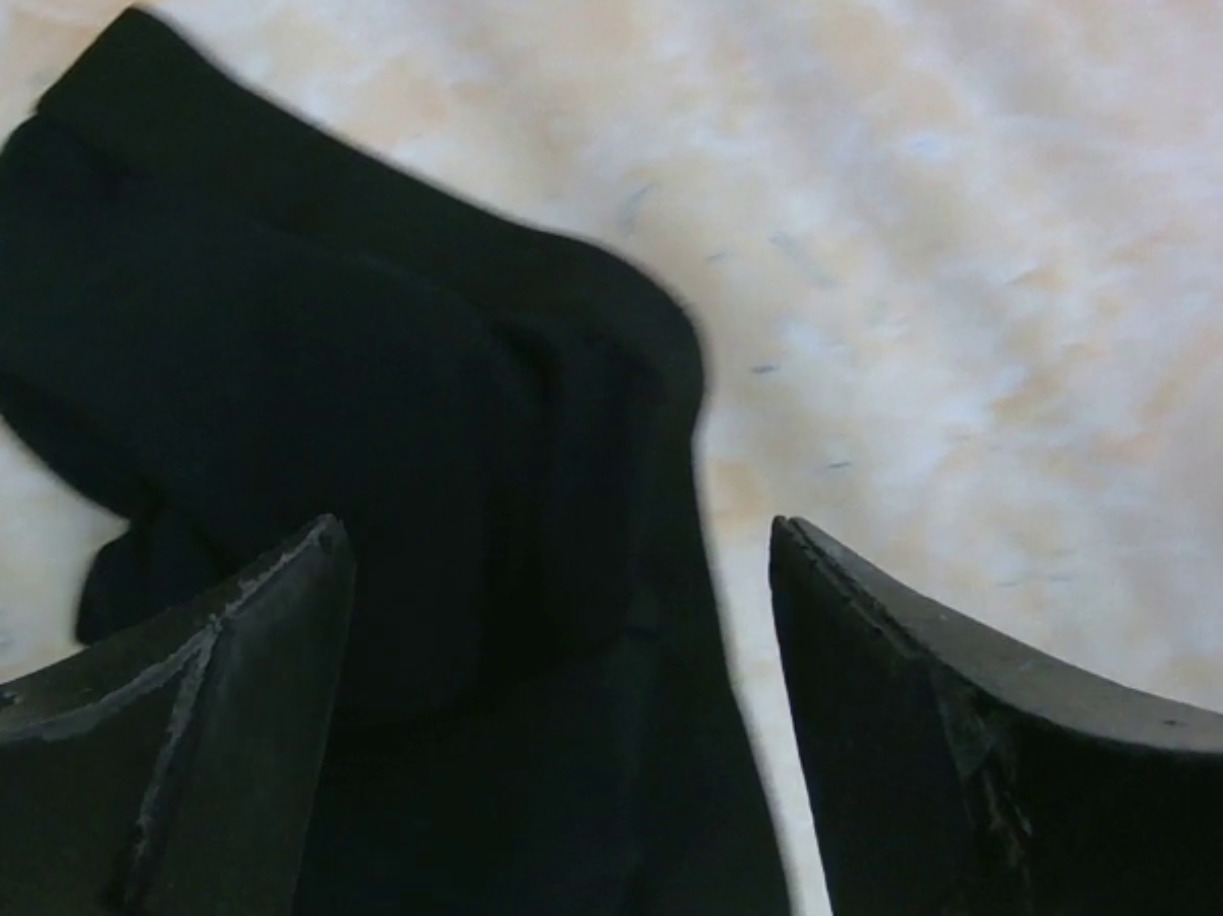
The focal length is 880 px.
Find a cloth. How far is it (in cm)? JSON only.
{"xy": [285, 342], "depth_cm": 20.3}
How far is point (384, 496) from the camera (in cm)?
20.2
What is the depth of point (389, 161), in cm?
23.4
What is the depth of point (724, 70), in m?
0.27
